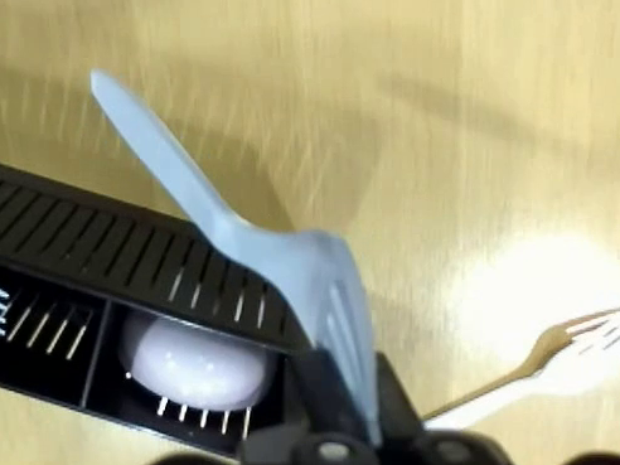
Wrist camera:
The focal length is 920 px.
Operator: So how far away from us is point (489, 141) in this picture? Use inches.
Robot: 18.1 inches
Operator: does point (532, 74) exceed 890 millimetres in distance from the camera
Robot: No
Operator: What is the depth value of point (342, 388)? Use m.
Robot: 0.152 metres
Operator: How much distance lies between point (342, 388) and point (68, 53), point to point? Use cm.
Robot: 34.4 centimetres
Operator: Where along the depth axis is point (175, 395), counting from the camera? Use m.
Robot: 0.423 metres
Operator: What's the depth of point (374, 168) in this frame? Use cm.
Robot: 46.7 centimetres
